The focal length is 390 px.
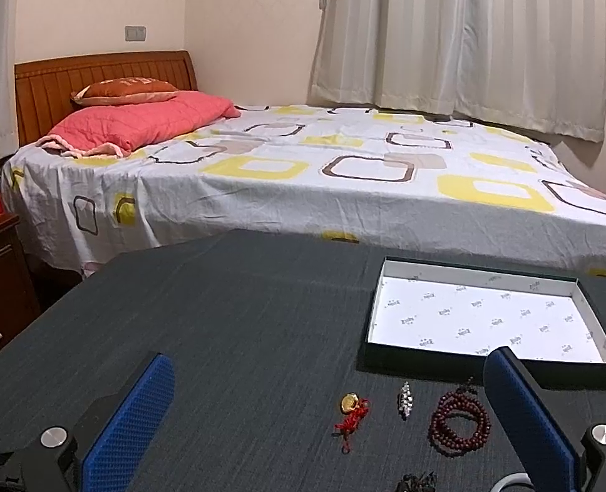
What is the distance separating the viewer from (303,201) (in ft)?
2.641

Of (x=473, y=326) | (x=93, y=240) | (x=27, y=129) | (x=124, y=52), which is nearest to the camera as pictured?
(x=473, y=326)

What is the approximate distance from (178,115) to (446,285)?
1282 millimetres

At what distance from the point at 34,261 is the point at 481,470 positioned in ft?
4.962

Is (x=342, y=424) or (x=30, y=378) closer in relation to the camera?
(x=342, y=424)

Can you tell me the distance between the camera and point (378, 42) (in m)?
1.852

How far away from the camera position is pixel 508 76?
65.52 inches

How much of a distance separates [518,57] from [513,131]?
42.2cm

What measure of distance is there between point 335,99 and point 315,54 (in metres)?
0.307

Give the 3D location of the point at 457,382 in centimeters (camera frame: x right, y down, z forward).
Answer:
(17.2, 15.4, 38.6)

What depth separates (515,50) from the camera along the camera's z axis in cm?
158.7

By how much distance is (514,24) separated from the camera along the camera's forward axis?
1.532 meters

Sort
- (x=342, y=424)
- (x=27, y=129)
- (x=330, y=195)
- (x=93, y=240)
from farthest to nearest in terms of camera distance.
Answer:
(x=27, y=129), (x=93, y=240), (x=330, y=195), (x=342, y=424)

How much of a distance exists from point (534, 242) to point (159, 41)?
2.226 metres

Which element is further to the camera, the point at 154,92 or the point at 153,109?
the point at 154,92

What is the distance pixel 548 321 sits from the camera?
46.9 cm

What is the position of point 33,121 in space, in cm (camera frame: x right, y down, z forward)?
(-108.4, -49.0, 119.6)

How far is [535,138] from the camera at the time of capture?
179.1cm

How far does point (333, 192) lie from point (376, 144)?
527mm

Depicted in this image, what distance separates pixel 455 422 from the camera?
337 millimetres

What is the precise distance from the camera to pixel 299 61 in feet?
6.763

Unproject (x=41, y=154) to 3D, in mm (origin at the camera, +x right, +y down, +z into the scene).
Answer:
(-909, -311, 1073)

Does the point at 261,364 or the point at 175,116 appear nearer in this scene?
the point at 261,364
